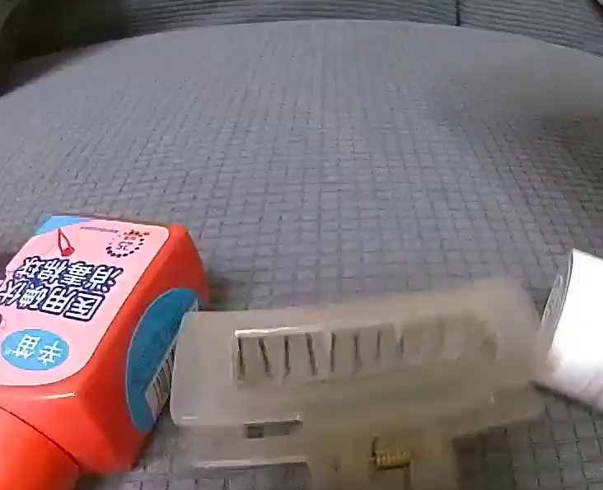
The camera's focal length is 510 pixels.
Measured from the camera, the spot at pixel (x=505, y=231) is 0.174 m away.
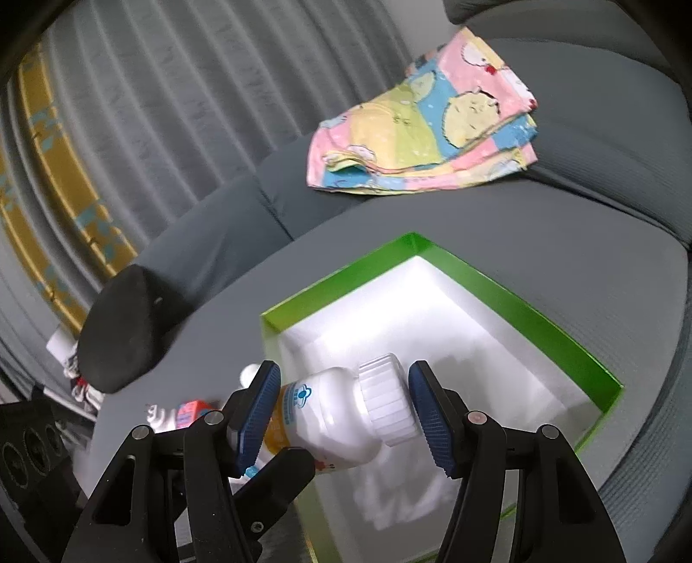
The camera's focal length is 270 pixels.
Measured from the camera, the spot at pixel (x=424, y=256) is 0.294 m away.
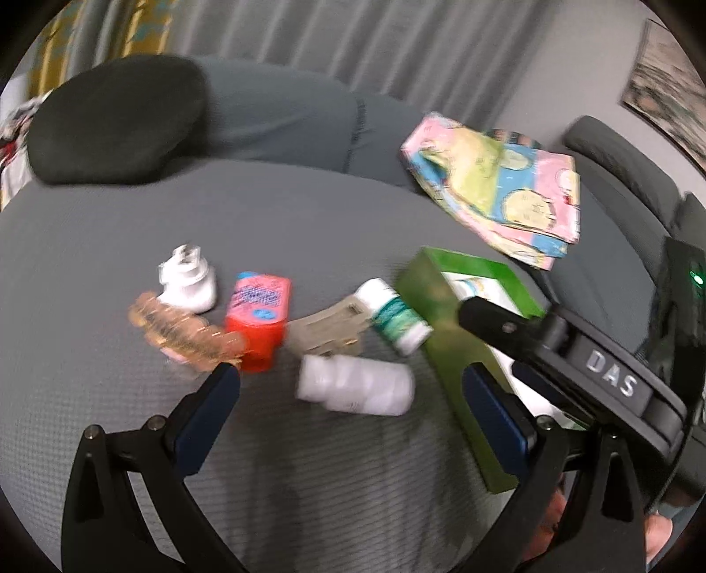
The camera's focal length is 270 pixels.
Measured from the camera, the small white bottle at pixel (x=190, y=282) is 0.197 m away.
